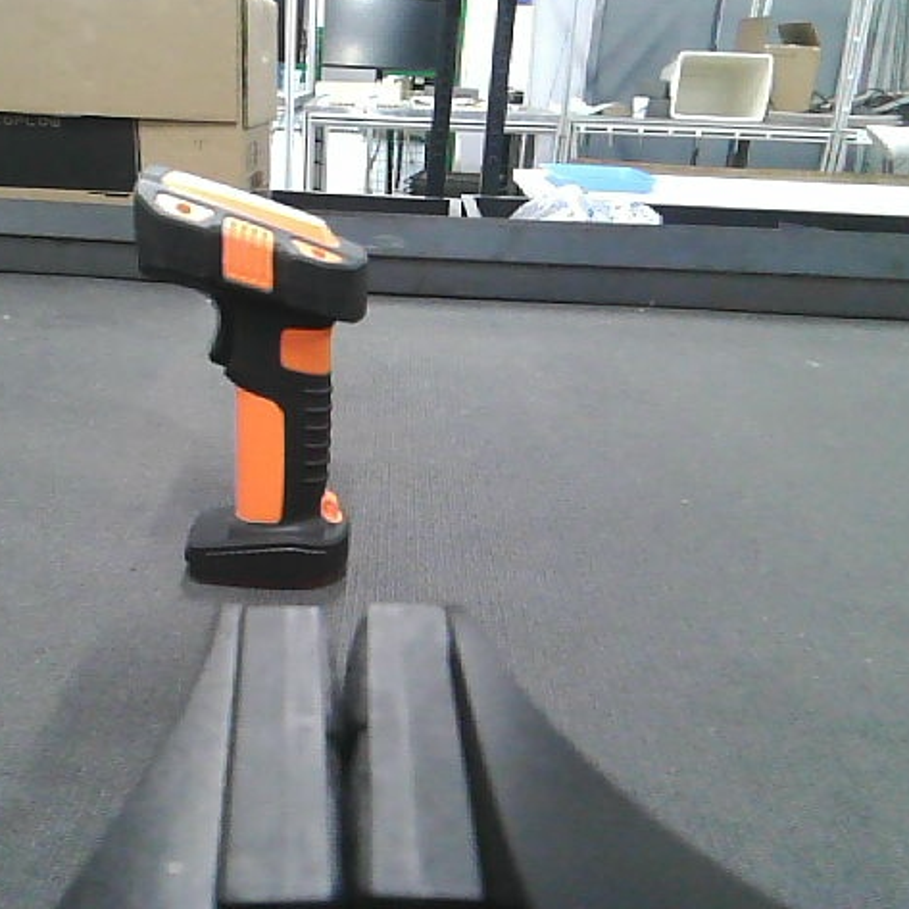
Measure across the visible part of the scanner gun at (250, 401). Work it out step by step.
Physical span ≈ 18.0 cm
Endpoints: (250, 193), (250, 587)
Span in the image = 587 − 193 = 394 px
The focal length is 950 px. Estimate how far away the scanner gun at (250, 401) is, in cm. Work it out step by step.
Distance from the camera = focal length × physical span / span in the image = 950 × 18.0 / 394 = 43.4 cm
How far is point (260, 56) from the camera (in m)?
1.04
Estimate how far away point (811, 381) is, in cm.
76.2
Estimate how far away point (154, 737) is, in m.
0.35
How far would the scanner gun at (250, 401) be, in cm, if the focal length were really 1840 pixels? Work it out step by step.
Distance from the camera = focal length × physical span / span in the image = 1840 × 18.0 / 394 = 84.1 cm
